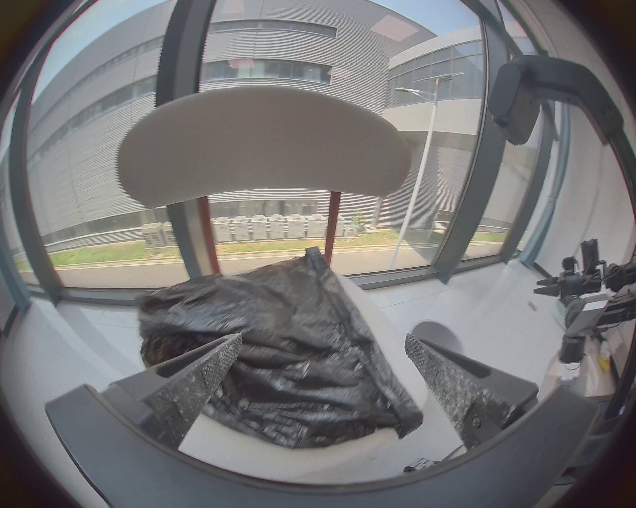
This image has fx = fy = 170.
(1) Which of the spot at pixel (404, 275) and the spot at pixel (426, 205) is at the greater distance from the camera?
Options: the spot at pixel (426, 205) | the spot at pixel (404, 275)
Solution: the spot at pixel (404, 275)
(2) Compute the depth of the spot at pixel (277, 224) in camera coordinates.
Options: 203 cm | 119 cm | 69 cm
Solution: 69 cm
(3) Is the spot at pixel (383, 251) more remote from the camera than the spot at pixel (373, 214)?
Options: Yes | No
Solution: Yes
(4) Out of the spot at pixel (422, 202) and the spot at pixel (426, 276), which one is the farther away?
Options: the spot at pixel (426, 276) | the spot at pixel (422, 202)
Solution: the spot at pixel (426, 276)
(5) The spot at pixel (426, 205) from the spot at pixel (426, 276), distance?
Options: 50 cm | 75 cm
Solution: 50 cm
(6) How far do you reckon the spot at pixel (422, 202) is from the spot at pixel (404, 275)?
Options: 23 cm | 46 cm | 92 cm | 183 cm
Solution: 46 cm
